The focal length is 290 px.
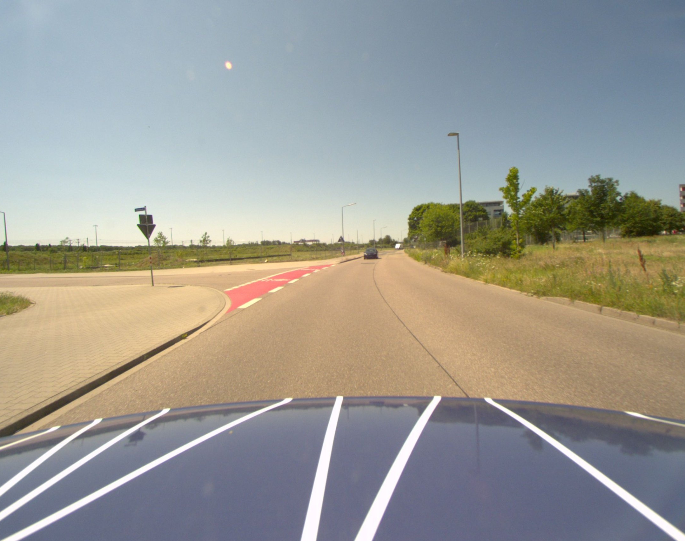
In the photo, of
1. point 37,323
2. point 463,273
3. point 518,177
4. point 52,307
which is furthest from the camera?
point 518,177

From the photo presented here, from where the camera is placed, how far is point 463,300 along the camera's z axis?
8973 millimetres

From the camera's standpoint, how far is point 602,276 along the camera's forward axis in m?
8.08

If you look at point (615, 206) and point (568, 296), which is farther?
point (615, 206)

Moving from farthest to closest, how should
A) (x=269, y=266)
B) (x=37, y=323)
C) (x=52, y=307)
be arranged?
(x=269, y=266), (x=52, y=307), (x=37, y=323)

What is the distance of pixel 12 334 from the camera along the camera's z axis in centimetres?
605

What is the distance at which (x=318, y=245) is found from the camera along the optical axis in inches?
1670

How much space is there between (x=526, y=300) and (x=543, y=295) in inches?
21.0

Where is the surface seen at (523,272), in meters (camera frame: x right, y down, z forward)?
(8.28, 0.05, 13.36)

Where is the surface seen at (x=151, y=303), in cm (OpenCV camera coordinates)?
(-636, 107, 964)

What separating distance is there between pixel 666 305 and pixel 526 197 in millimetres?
10123

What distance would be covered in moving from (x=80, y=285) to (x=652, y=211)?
80.0 meters

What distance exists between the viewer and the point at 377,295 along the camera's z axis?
1023cm

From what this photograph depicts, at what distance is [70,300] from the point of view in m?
10.8

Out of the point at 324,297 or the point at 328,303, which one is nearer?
the point at 328,303

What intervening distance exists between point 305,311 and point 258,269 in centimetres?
1860

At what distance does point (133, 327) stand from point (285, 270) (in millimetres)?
16355

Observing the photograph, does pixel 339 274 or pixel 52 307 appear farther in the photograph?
pixel 339 274

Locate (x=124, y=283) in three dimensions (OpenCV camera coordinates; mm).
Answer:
(-13284, 771, 17536)

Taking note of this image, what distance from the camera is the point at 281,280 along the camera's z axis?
15.4m

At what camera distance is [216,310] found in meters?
8.34

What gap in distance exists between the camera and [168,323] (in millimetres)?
6910

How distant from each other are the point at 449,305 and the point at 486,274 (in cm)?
574
